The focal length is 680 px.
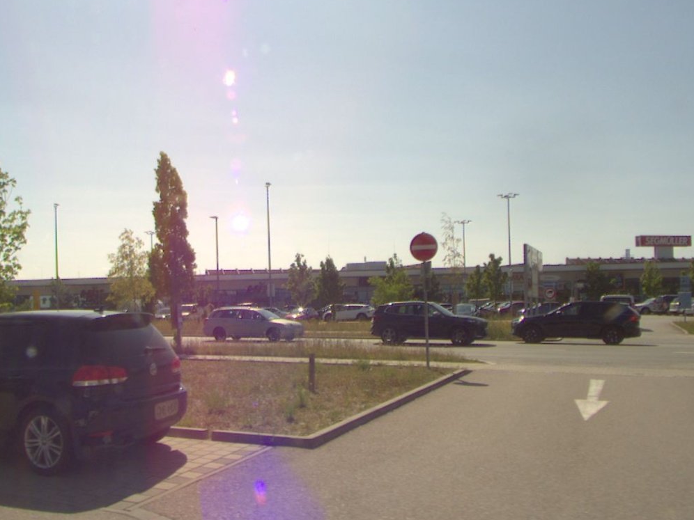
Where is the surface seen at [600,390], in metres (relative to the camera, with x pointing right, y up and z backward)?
(4.22, -2.15, -12.26)

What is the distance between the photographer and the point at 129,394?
6.15 metres

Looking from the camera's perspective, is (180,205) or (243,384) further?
(180,205)

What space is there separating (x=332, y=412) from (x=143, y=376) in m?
3.76

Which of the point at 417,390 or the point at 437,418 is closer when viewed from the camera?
the point at 437,418

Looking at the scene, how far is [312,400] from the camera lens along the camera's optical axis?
1056 cm

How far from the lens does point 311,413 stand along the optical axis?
9.45 meters

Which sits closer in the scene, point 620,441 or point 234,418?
point 620,441

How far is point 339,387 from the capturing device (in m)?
12.0

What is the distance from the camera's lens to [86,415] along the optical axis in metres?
5.80

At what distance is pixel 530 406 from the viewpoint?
10.4 m

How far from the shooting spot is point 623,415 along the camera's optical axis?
9.64 meters

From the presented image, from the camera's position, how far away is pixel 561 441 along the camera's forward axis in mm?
7779

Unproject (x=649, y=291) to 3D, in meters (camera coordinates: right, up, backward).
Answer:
(32.67, -3.56, -81.22)

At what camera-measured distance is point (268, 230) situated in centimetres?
5178

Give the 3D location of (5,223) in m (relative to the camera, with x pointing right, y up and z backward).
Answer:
(-7.71, 0.82, -14.65)

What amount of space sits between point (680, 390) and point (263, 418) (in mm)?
7494

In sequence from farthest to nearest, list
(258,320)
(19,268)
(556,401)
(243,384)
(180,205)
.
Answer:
1. (258,320)
2. (180,205)
3. (19,268)
4. (243,384)
5. (556,401)

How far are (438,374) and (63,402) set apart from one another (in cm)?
951

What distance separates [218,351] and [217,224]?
2402 centimetres

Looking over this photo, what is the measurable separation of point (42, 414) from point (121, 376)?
0.79 meters

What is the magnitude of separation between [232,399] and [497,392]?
4517 millimetres

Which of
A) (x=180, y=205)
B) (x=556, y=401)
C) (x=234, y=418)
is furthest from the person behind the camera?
(x=180, y=205)
